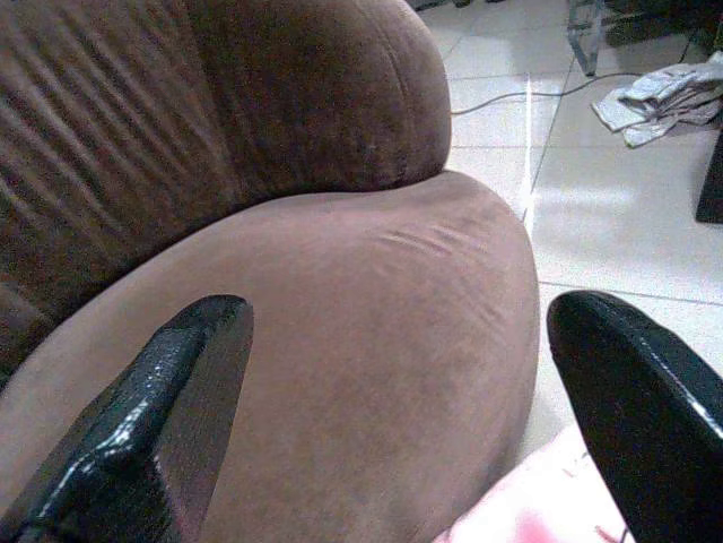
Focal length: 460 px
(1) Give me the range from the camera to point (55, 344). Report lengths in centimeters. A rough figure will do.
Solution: 55 centimeters or so.
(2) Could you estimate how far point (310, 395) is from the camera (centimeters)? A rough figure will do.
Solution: Roughly 38 centimeters.
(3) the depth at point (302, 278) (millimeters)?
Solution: Looks like 491 millimeters.
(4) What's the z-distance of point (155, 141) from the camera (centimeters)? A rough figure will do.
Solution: Approximately 61 centimeters.
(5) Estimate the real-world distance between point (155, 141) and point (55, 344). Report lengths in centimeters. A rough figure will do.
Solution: Best guess: 28 centimeters.
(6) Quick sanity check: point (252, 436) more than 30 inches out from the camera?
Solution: no
